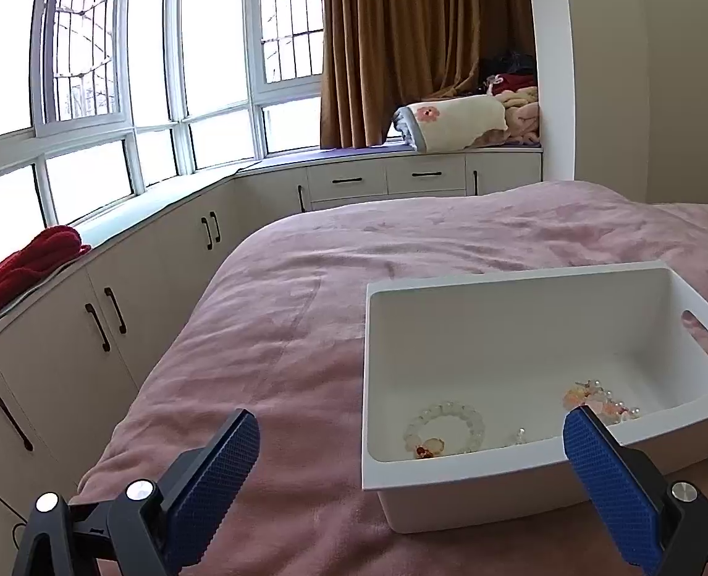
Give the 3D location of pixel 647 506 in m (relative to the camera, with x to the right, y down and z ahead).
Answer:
(0.059, 0.045, 0.051)

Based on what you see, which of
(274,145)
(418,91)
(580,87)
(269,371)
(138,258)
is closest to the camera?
(269,371)

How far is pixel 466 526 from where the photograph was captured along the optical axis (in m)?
0.21

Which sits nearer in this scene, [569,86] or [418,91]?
[569,86]

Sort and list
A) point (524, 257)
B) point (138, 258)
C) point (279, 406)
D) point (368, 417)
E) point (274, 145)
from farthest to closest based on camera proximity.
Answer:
point (274, 145) > point (138, 258) > point (524, 257) > point (279, 406) > point (368, 417)

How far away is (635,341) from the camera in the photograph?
307 millimetres

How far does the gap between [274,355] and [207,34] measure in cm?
251.2

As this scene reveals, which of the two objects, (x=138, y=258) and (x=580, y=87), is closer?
(x=138, y=258)

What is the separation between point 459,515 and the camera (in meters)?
0.19

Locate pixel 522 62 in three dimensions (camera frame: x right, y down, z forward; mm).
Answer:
(803, -1165, 1542)

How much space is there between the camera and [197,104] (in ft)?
7.12

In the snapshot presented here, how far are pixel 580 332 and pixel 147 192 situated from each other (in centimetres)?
209.3

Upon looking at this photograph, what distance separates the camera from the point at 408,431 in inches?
11.62

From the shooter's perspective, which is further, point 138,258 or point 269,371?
point 138,258

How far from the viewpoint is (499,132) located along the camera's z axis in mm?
1517

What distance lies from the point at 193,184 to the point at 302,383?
151.1 centimetres

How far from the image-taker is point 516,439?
0.27 metres

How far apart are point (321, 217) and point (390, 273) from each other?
293 mm

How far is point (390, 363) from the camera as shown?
1.072 feet

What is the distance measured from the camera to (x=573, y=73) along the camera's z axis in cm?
108.7

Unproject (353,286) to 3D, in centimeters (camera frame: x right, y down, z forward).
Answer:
(0.0, -0.2, 51.7)

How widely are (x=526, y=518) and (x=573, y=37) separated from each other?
1520 mm

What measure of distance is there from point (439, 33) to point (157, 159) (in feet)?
5.93
